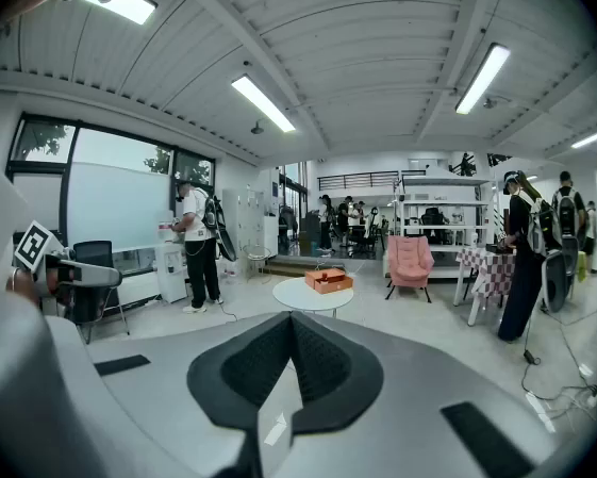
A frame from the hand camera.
How far away from the viewer does the point at (265, 96) sit?
4.7ft.
Out of the point at (226, 98) and the point at (247, 286), which is closer in?
The point at (226, 98).
Locate any box and estimate the distance from the camera (feet).
(328, 279), 3.5ft
